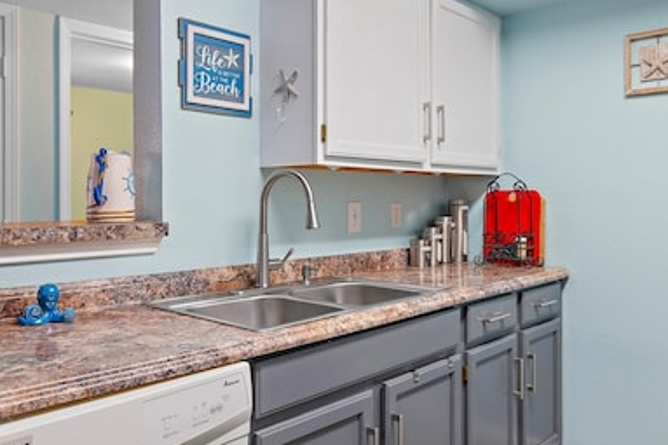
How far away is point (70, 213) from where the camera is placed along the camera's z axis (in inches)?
131

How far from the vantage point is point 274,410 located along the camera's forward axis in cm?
137

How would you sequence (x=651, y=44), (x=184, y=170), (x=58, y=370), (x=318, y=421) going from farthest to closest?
1. (x=651, y=44)
2. (x=184, y=170)
3. (x=318, y=421)
4. (x=58, y=370)

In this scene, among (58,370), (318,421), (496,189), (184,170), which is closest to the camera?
(58,370)

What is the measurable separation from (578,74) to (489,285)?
1.11 metres

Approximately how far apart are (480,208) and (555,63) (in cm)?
75

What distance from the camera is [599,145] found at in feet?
7.96

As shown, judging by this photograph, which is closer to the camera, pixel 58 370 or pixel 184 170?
pixel 58 370

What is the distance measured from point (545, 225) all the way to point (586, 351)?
0.58 metres

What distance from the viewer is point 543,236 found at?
2602 millimetres

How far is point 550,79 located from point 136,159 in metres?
1.80

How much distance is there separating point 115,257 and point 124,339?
469mm

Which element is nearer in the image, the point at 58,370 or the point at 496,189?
the point at 58,370

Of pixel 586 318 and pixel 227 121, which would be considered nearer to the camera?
pixel 227 121

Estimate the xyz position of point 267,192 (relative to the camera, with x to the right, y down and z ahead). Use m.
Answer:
(-0.22, -0.10, 2.01)

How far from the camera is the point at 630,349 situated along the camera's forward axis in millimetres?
2348

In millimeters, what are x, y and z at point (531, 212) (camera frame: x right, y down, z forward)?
(898, -48, 2577)

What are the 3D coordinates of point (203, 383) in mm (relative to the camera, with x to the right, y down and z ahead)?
(-258, 321, 1199)

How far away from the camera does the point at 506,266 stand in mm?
2617

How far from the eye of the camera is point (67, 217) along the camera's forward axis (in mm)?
3316

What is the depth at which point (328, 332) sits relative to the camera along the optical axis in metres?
1.44

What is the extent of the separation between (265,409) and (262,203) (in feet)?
2.71

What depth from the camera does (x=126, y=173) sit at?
179cm
